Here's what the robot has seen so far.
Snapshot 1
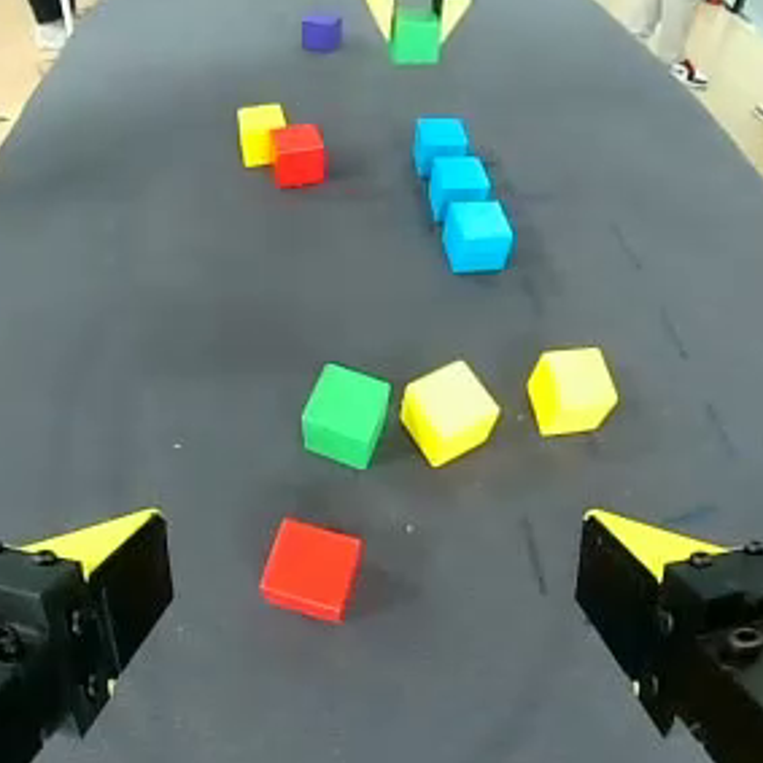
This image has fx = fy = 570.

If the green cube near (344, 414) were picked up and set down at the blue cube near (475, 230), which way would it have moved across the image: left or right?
right
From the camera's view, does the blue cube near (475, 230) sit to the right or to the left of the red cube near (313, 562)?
right
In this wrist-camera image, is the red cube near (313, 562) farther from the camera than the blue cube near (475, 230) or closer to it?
closer
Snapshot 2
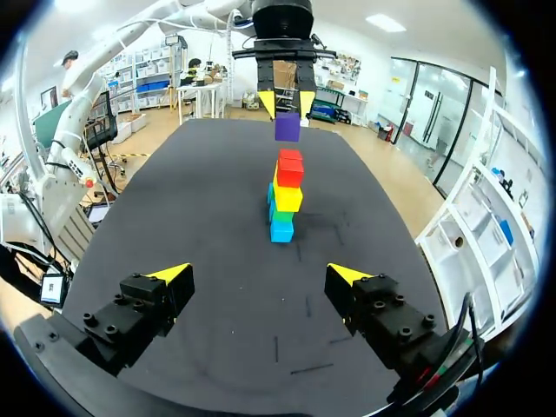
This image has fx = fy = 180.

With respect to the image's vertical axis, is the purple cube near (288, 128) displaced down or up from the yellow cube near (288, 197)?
up
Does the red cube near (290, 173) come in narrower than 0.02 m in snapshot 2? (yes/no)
no
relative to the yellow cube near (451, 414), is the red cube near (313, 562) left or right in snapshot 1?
left
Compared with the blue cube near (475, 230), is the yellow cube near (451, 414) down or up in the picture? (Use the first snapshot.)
down
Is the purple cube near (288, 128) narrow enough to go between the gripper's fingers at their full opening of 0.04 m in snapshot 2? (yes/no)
yes
